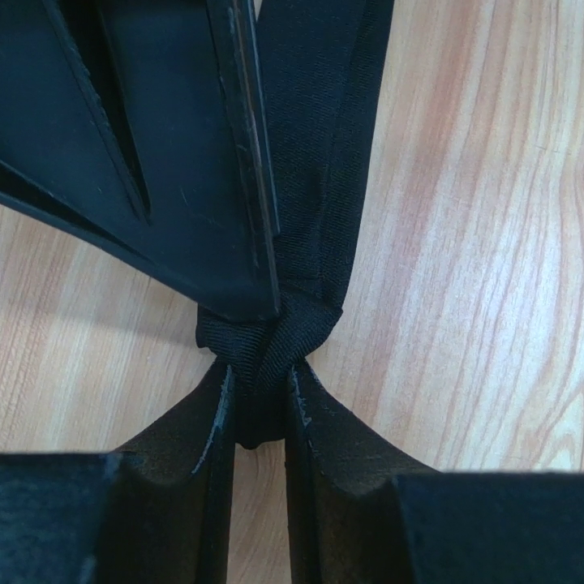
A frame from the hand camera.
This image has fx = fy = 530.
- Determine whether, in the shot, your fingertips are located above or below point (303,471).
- above
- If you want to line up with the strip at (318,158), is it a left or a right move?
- right
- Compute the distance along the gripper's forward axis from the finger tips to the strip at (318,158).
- 53 millimetres
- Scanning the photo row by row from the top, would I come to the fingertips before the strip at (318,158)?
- no
